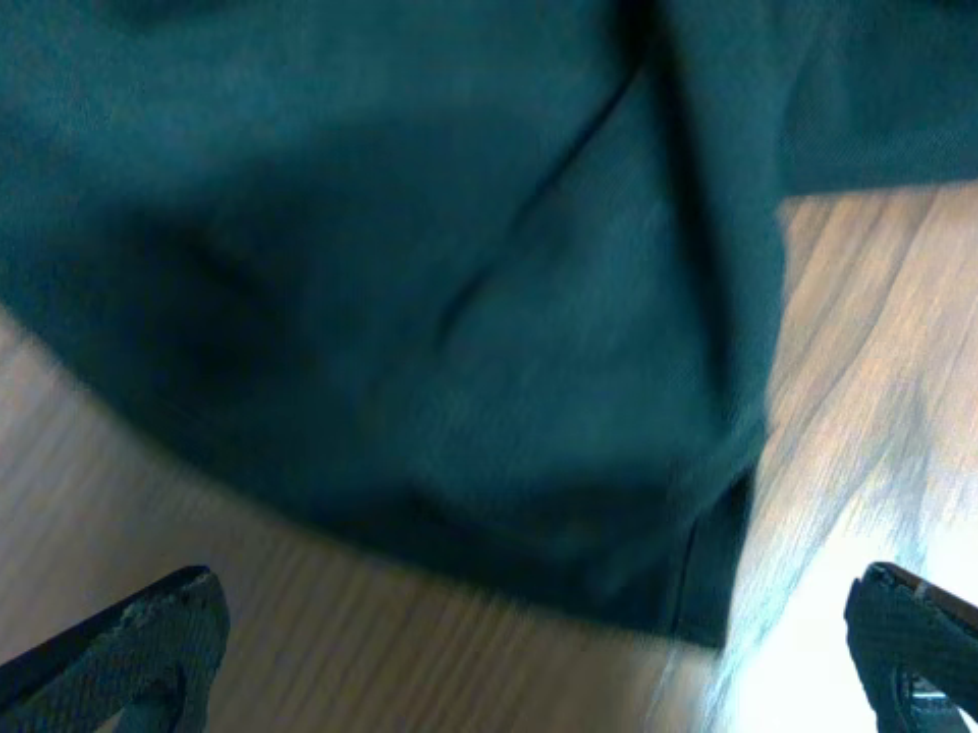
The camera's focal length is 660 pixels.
<question>Measure the sideways offset of the black garment at [369, 224] from the jaws.
A: right by 4 cm
B: left by 4 cm</question>
<answer>B: left by 4 cm</answer>
<question>What is the remaining forward travel for the fingers to reach the black garment at [369, 224]?
A: 9 cm
B: 6 cm</question>
<answer>A: 9 cm</answer>
